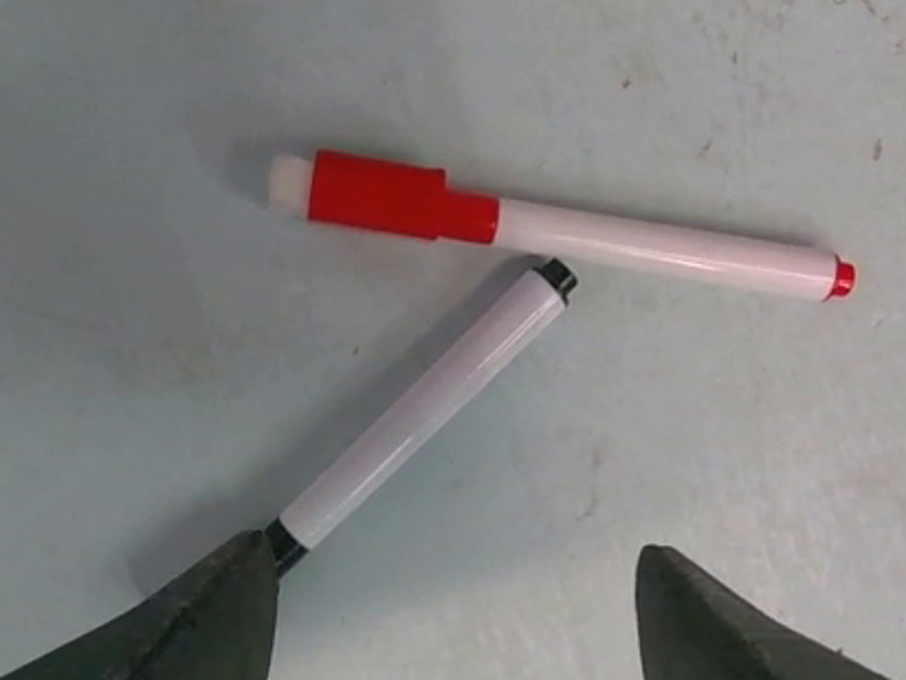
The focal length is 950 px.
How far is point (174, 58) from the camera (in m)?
0.169
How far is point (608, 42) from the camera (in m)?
0.178
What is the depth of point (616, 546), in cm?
19.4
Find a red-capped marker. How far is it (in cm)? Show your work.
Pixel: (348, 190)
Edge pixels: (270, 176), (853, 278)
Size in pixels = √((853 - 270)² + (278 - 176)²) = 592 px
True size ≈ 11.1 cm
Depth = focal length · true size / size in pixels = 950 · 11.1 / 592 = 17.8 cm
